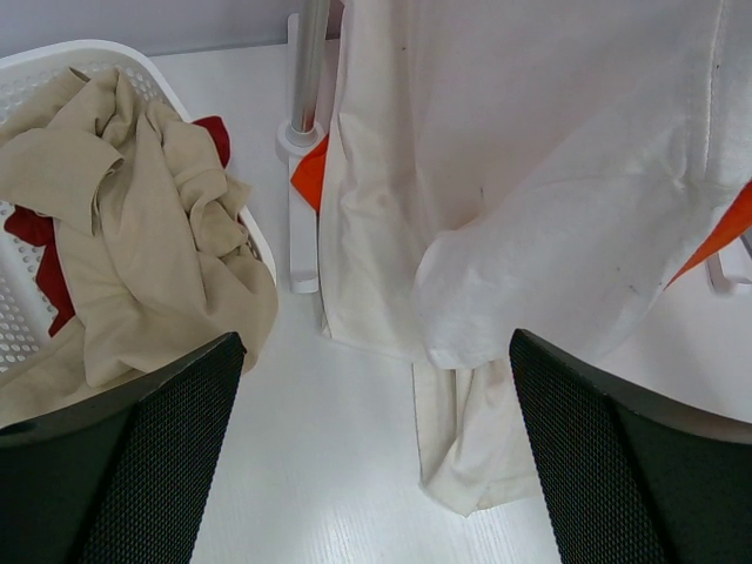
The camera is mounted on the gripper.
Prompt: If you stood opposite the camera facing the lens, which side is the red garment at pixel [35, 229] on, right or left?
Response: right

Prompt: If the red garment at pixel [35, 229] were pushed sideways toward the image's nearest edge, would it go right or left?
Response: left

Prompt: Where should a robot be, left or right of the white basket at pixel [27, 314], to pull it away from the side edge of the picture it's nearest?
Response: right

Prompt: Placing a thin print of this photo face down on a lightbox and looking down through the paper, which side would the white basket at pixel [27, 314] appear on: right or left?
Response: right

